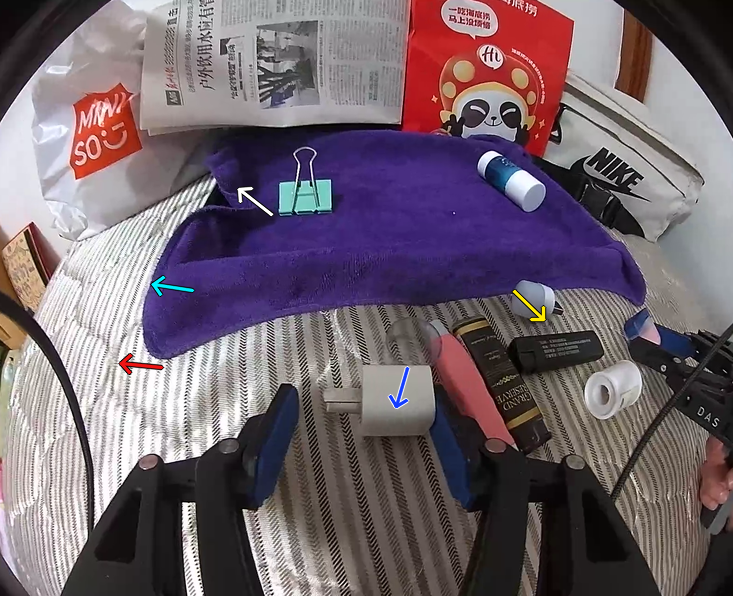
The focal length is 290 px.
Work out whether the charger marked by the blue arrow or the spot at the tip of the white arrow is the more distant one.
The spot at the tip of the white arrow

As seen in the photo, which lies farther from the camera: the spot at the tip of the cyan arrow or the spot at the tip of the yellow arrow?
The spot at the tip of the yellow arrow

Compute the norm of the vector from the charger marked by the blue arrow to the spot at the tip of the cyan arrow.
14.8 cm

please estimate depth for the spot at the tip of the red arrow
12.6 cm

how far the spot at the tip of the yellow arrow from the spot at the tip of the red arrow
26.7 cm

